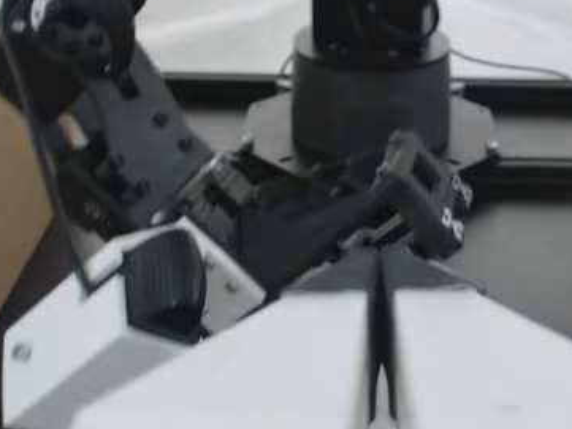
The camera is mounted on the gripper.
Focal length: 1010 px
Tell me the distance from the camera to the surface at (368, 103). 0.718 meters
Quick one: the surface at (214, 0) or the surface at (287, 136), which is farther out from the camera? the surface at (214, 0)
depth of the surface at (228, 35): 1.043 meters
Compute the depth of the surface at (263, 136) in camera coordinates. 0.784 meters
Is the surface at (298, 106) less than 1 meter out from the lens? yes
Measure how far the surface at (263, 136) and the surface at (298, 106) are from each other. 0.045 meters
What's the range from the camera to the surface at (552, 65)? 0.944 meters
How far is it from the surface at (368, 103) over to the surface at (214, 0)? 0.373 meters
